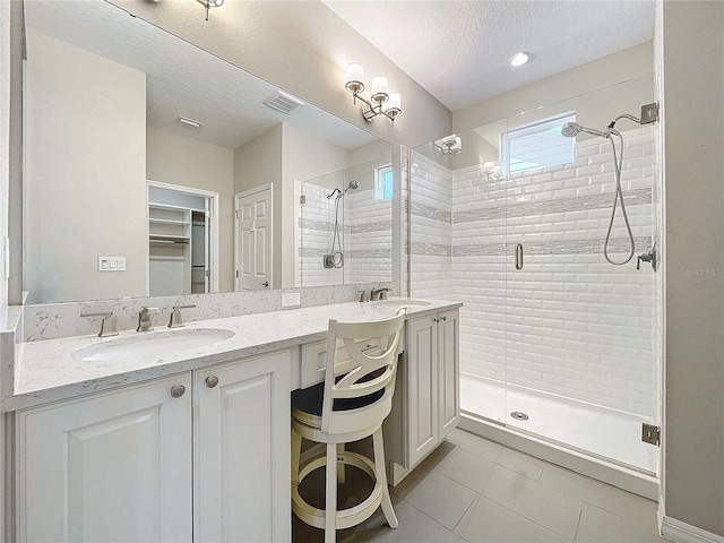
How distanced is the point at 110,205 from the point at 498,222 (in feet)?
8.83

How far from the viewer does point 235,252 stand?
4.98 feet

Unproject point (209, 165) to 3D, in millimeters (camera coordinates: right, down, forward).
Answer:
(-699, -486, 1435)

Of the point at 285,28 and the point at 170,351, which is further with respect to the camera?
the point at 285,28

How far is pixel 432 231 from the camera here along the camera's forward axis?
9.22 ft

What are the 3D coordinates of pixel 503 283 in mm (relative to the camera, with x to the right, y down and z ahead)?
(1255, 105, 2762)

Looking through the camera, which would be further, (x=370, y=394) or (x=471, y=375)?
(x=471, y=375)

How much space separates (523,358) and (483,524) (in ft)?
5.13

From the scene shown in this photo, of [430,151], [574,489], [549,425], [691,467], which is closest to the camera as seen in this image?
[691,467]

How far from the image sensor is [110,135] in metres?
1.16

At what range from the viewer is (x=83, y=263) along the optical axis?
3.67 feet

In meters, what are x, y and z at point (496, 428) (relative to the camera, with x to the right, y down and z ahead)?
(0.88, 1.03, 2.06)

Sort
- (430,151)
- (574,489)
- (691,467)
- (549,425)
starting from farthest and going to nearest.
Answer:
(430,151) > (549,425) > (574,489) > (691,467)

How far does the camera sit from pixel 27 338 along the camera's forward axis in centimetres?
101

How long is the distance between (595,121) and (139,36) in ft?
9.12

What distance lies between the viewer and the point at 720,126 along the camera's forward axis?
3.93 ft

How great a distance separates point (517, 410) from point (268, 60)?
2.82 m

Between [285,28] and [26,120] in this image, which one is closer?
[26,120]

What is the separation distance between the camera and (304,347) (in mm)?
1125

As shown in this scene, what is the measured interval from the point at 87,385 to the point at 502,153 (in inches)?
117

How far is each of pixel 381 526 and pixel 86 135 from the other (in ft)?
6.40

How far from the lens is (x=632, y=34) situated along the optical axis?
211 cm

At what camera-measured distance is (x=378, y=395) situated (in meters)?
1.35
